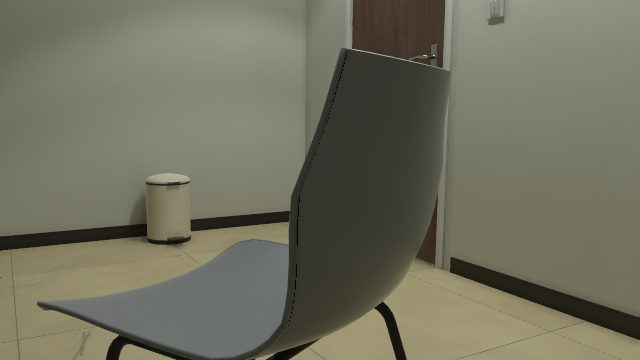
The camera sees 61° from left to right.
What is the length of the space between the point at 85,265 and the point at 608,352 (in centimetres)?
224.7

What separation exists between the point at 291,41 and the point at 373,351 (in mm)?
2440

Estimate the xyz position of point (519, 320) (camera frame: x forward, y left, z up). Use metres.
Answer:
(1.980, -0.730, -0.514)

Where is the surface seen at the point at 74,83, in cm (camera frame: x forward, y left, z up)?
(298.2, 135.3, 53.2)

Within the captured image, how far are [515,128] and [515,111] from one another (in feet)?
0.227

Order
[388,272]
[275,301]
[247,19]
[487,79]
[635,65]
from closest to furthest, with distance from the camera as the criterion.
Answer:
1. [388,272]
2. [275,301]
3. [635,65]
4. [487,79]
5. [247,19]

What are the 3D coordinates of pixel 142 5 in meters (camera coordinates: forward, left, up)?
(3.118, 1.023, 1.005)

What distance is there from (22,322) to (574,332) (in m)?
1.930

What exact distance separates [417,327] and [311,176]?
59.41 inches

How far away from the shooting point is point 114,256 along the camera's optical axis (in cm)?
279.3

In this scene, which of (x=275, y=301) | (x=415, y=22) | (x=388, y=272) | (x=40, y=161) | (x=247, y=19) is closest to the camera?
(x=388, y=272)

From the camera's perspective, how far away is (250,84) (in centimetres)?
350.7

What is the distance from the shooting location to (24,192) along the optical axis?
2916 millimetres

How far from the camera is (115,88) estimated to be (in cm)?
309.3

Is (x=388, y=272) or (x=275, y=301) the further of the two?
(x=275, y=301)

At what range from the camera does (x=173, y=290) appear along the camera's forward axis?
875 millimetres

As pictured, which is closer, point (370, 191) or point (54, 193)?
point (370, 191)

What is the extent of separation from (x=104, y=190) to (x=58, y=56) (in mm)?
774

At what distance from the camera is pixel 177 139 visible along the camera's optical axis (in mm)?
3305

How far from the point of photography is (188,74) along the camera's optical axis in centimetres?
329.6

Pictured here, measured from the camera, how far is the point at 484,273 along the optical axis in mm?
2392

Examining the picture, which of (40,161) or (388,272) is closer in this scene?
(388,272)

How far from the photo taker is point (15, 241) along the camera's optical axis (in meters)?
2.913
